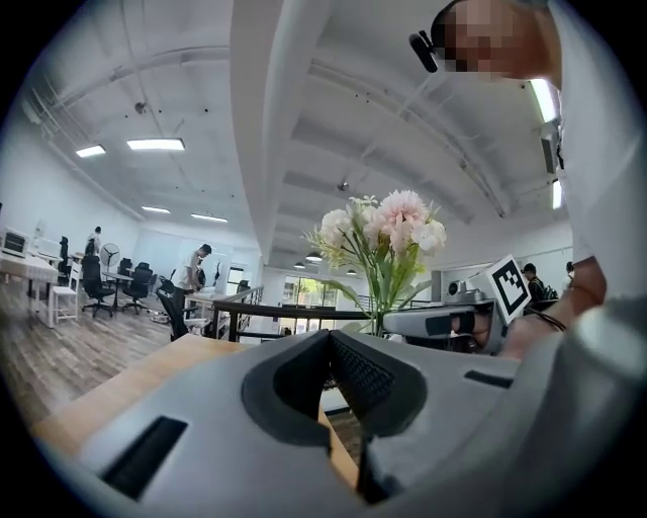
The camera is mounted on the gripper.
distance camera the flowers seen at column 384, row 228 0.17 m.
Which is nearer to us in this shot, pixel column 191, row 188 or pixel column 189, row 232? Pixel column 191, row 188.
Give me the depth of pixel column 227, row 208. 4.90 m.
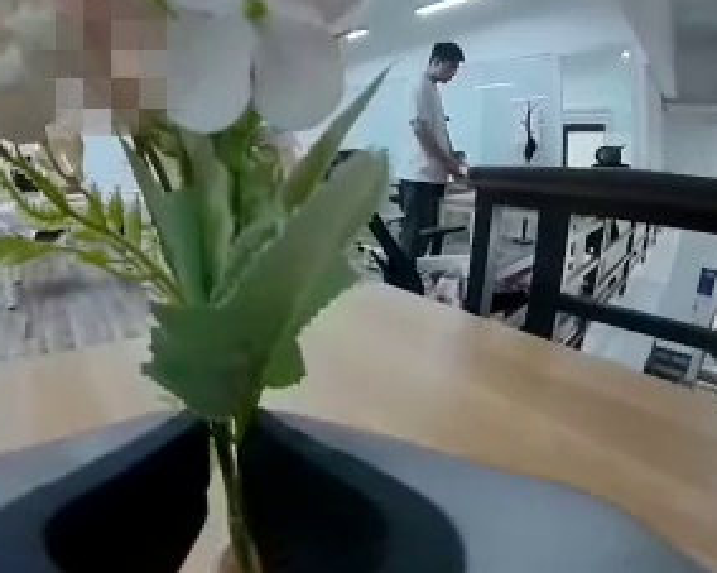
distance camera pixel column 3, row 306 2.03 m.
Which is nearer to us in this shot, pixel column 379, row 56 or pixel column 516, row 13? Pixel column 516, row 13.
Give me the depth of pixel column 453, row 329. 0.69 m.
